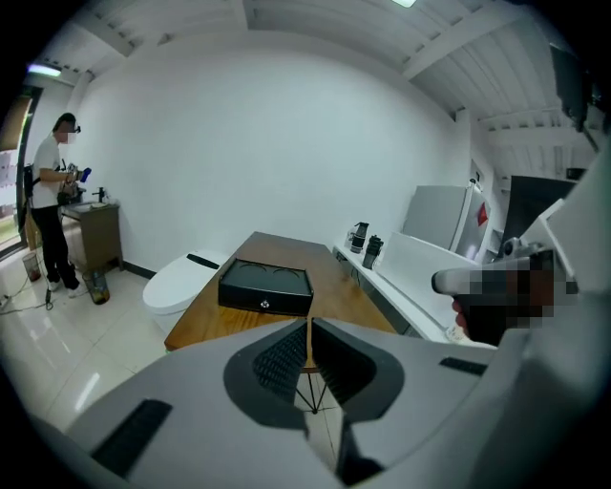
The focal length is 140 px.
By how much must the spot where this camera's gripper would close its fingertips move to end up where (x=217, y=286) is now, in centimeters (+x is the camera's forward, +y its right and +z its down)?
(27.9, -28.4, 6.7)

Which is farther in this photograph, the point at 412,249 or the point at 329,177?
the point at 329,177

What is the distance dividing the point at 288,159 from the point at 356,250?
0.85 meters

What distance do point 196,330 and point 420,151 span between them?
1.91 metres

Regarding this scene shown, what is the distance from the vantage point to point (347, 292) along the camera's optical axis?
54.9cm

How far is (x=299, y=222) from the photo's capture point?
110.8 centimetres

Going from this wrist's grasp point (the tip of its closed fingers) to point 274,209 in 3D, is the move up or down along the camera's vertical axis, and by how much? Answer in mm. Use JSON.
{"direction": "up", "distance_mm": 333}

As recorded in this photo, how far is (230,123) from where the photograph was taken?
0.80 m

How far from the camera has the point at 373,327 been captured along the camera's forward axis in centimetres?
38.0

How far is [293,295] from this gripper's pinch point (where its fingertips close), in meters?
0.25

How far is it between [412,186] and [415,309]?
1201 millimetres

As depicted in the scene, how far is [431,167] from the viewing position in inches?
43.31

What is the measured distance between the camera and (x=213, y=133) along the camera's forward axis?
79.9 centimetres

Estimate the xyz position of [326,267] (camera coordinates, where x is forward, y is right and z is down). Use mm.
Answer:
(739, 93, 110)

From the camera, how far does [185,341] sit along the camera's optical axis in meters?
0.20

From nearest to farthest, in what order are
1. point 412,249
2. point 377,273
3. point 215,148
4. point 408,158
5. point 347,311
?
point 347,311 → point 412,249 → point 377,273 → point 215,148 → point 408,158

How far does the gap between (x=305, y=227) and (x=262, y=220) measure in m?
0.34

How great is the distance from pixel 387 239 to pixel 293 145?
1.12 metres

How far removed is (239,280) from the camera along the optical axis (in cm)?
33.7

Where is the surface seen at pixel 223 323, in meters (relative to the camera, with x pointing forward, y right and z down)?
(0.277, -0.190, 0.174)

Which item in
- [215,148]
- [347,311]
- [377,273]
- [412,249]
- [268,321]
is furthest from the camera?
[215,148]

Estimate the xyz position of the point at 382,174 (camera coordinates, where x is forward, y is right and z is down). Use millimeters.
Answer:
(1072, 630, -616)

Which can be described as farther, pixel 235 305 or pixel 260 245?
pixel 260 245

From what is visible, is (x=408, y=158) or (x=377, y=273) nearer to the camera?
(x=377, y=273)

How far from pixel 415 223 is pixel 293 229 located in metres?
1.04

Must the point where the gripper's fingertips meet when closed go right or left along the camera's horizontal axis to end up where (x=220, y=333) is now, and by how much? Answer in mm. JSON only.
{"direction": "left", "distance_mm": 193}

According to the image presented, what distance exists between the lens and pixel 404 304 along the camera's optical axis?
49.7 centimetres
